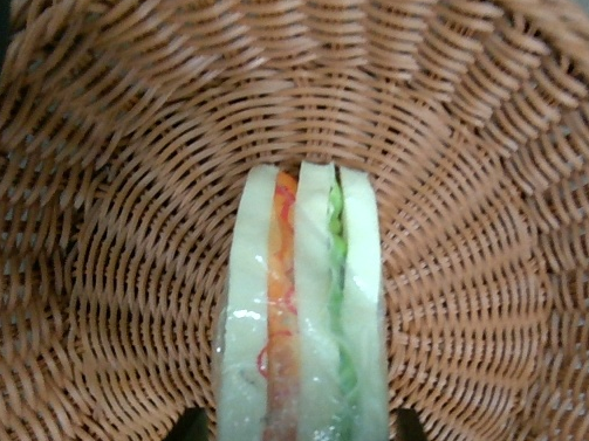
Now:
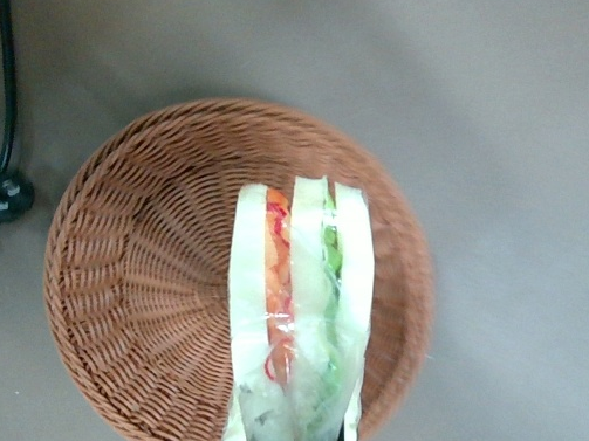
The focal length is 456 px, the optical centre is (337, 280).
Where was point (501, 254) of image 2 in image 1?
out of view
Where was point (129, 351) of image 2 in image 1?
[77, 432]
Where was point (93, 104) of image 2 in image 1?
out of view
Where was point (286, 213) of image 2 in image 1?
moved
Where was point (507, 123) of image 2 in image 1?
out of view
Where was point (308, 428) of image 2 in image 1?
moved
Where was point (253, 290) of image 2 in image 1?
moved
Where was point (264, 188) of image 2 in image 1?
moved
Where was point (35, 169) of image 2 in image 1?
out of view
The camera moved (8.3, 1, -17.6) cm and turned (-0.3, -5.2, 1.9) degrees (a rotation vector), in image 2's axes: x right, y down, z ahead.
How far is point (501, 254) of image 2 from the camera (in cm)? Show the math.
Same point in image 1: out of view, so can't triangulate
Depth ~ 37.6 cm
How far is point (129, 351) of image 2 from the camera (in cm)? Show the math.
Same point in image 1: (77, 432)
Lens distortion: small
With the camera's turn undone = (77, 432) rotated by (0.3, 5.2, -1.9) degrees = (134, 430)
Shift in y = 430 - 351 = 79 px
Pixels from centre = 430 - 280 = 150 px
Depth = (focal length * move down - pixels from centre * move ahead) / shift = (456 * 1 - 150 * (-17.6)) / 79 = (456 - (-2640)) / 79 = 3096 / 79 = 39.2 cm
